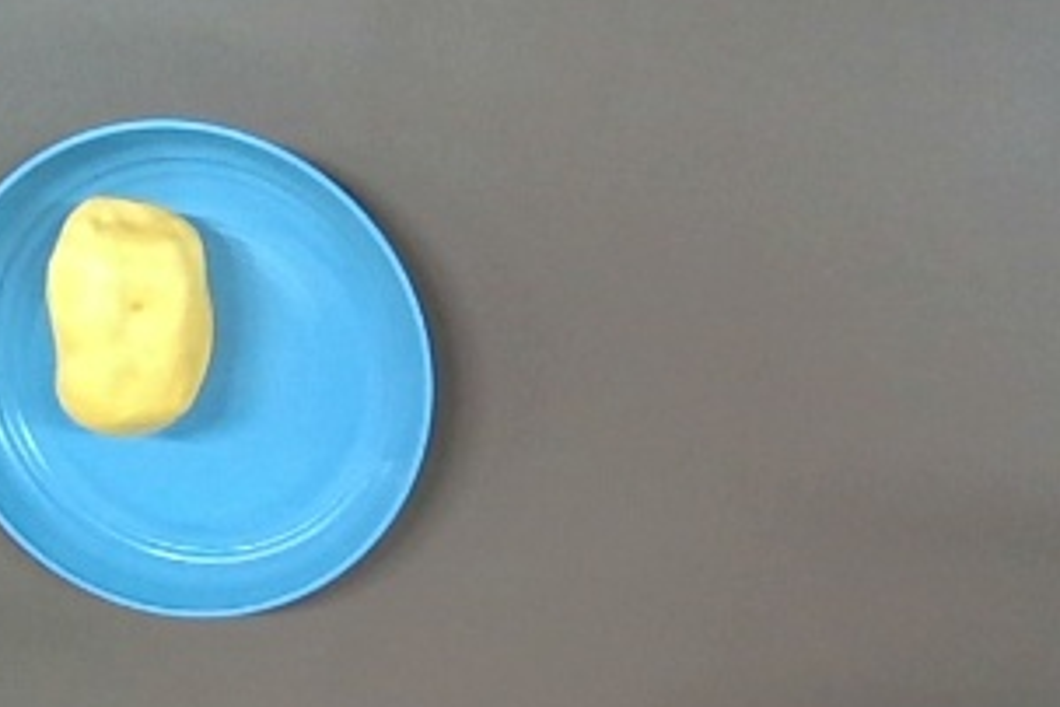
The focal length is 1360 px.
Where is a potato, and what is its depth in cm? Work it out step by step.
Position in the image: (131, 313)
Opposite edges: (118, 198), (144, 431)
Size in pixels = √((144 - 118)² + (431 - 198)²) = 234 px
Real size ≈ 8.6 cm
Distance from the camera = focal length × real size / size in pixels = 1360 × 8.6 / 234 = 50.0 cm
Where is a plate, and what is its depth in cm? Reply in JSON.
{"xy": [281, 428], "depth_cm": 55.9}
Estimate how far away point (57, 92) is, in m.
0.526
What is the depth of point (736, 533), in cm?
57.3
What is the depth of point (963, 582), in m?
0.579
